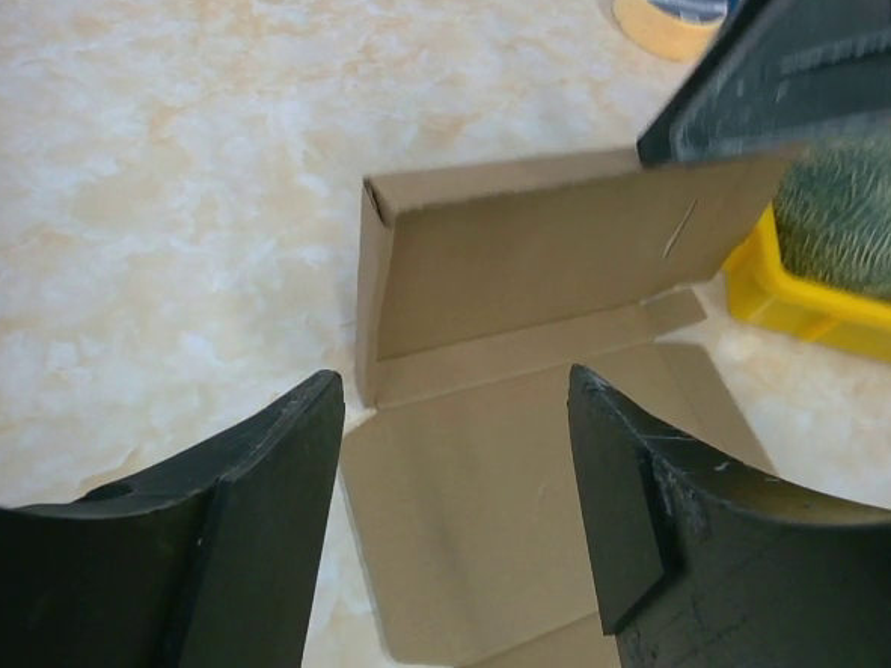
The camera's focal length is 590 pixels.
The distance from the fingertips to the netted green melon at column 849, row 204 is 32.4 cm.
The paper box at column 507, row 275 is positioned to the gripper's right.
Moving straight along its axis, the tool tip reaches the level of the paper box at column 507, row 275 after 13.0 cm.
